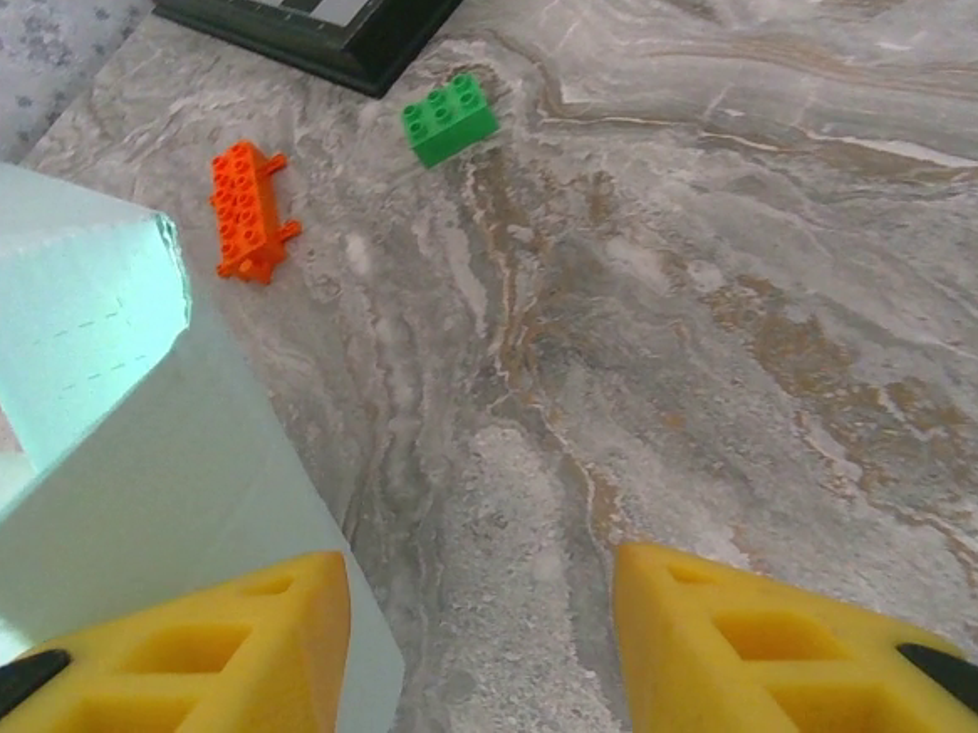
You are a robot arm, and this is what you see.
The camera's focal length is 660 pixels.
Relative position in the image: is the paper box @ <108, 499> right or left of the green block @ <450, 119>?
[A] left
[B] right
[A]

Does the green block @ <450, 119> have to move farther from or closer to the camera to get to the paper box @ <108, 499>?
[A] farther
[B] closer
[B]

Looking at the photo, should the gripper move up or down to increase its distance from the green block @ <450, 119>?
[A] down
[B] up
[A]

